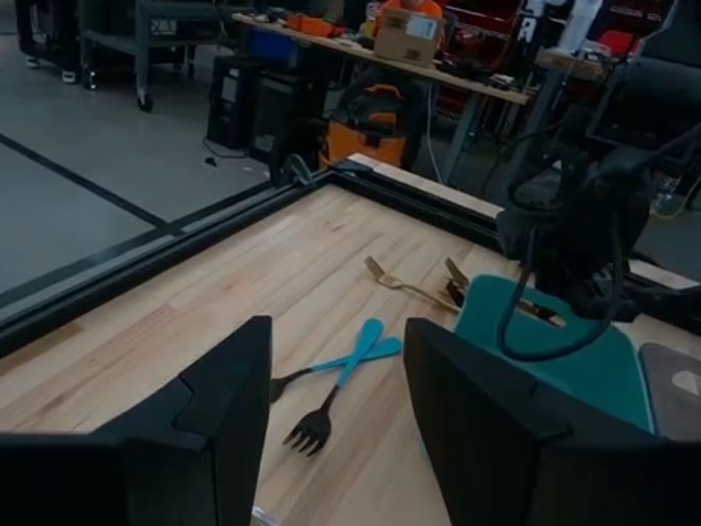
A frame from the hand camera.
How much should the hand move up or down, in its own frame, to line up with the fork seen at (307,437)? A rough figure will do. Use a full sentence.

The gripper's vertical error to the fork seen at (307,437), expressed in its own frame, is 0.20 metres down.

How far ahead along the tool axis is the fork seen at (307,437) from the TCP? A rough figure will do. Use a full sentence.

Counting only the direction the gripper points, the fork seen at (307,437) is ahead of the jaw tips by 0.21 metres.

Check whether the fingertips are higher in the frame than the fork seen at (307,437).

Yes.

